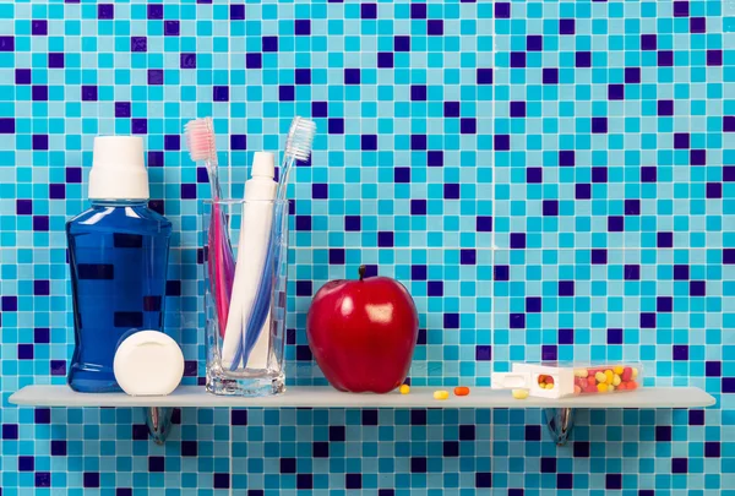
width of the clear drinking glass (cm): 5.7
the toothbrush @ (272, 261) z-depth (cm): 102.8
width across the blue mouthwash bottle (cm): 7.1
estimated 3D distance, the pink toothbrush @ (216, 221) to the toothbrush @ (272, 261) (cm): 5.2
